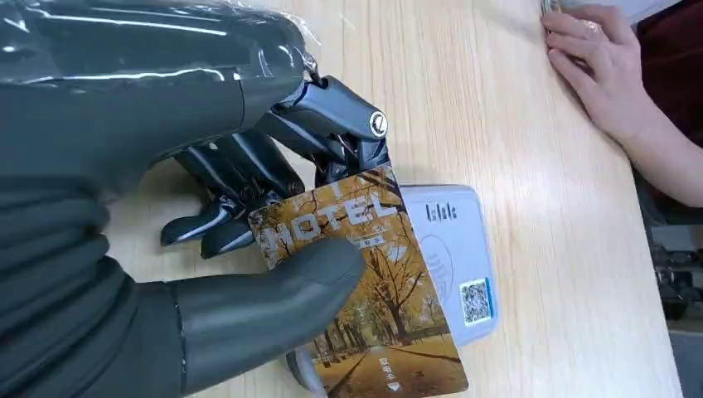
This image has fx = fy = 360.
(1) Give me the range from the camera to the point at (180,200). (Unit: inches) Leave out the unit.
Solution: 6.1
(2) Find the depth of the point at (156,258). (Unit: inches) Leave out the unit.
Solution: 5.7
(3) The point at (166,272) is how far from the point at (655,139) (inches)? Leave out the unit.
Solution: 17.7
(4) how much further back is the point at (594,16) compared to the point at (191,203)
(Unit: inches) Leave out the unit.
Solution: 7.1
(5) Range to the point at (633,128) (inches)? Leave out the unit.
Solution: 14.0
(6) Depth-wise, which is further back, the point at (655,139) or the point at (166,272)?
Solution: point at (655,139)
